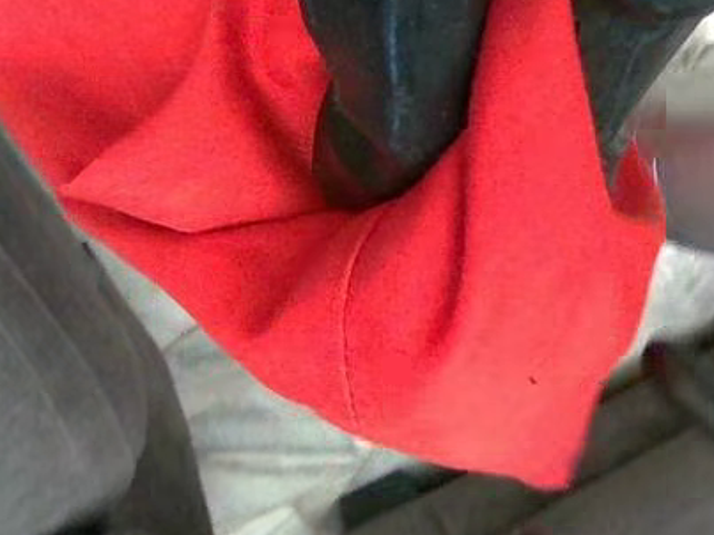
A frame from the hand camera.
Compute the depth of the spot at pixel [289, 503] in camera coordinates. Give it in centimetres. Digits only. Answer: 121.5
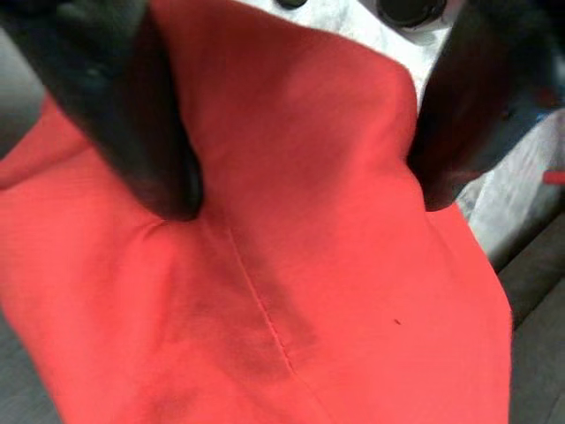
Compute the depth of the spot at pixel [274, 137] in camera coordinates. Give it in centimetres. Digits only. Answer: 6.5
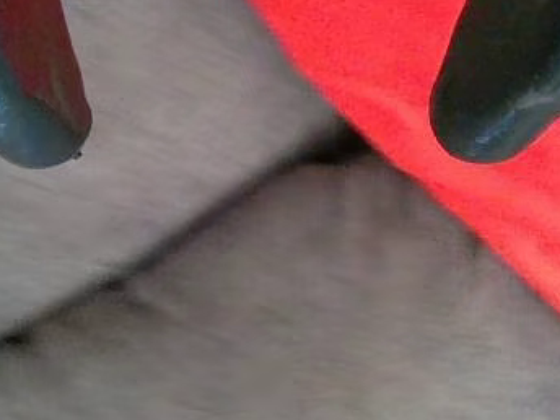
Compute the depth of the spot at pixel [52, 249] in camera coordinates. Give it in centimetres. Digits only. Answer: 27.8
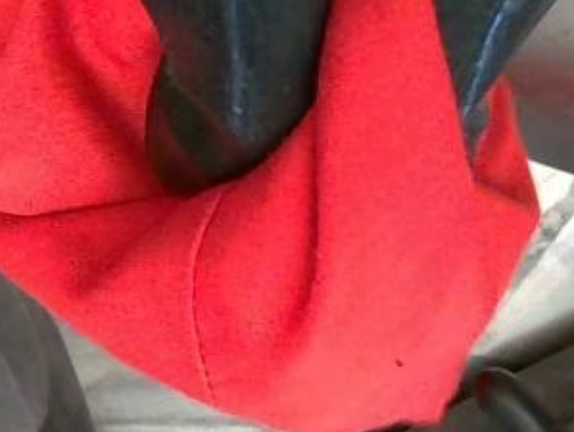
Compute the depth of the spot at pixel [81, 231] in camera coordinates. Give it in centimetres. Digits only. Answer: 9.9
